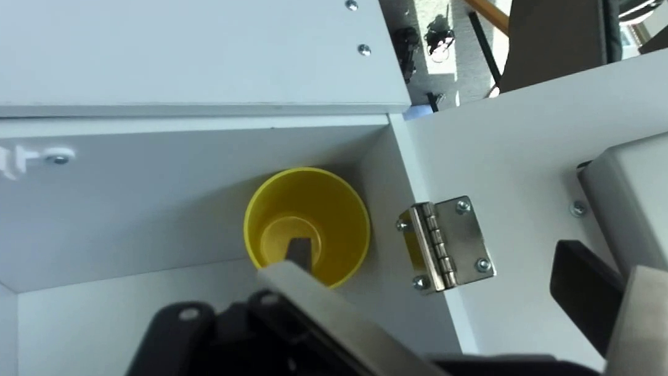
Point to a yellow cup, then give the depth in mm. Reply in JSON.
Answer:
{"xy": [316, 216], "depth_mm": 310}

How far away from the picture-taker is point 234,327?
0.108 m

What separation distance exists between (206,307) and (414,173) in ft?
0.523

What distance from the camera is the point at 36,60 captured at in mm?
185

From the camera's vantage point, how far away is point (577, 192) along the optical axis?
233 millimetres

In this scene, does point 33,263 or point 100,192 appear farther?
point 33,263

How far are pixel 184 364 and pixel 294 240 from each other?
0.219ft

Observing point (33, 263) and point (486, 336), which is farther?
point (33, 263)

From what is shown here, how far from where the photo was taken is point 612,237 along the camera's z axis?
0.217m

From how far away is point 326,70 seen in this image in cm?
23.4

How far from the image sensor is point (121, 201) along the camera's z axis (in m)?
0.269

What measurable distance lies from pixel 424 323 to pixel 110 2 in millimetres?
216

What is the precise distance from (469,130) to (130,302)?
1.135ft

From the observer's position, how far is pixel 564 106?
9.78 inches

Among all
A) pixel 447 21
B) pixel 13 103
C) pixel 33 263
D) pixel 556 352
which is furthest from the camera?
pixel 447 21

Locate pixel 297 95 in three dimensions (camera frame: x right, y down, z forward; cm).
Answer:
(-1.8, -4.5, 22.3)

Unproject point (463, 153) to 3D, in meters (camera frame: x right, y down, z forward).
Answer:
(0.072, -0.019, 0.249)

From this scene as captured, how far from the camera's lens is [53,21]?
0.194 m
